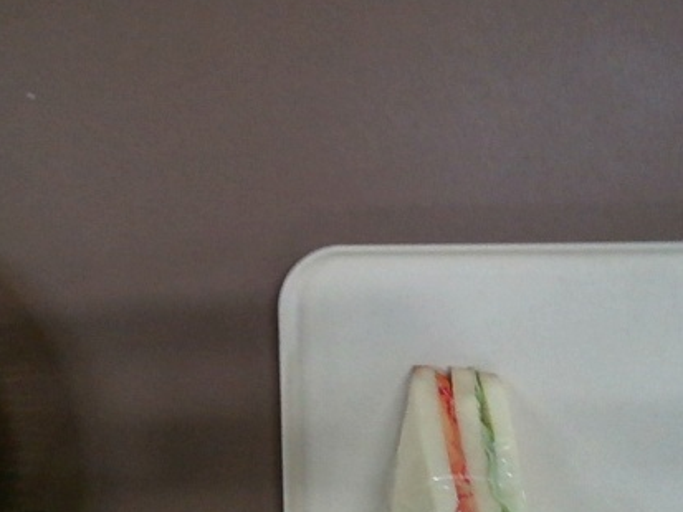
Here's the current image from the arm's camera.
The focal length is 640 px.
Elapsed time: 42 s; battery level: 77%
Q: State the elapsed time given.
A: 42 s
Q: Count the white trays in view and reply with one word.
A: One
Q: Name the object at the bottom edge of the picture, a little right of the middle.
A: It is a wrapped sandwich with red and green fillings.
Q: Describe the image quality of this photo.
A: The photo is dim, grainy and slightly soft.
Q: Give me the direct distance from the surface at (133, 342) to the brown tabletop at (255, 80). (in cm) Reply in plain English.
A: Approximately 16.0cm.
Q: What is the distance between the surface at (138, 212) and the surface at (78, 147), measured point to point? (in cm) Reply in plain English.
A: Best guess: 4.8cm.
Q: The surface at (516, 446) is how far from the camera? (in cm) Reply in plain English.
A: The surface at (516, 446) sits about 33.0cm away.
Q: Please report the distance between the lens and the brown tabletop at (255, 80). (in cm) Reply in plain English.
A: 34.3cm.
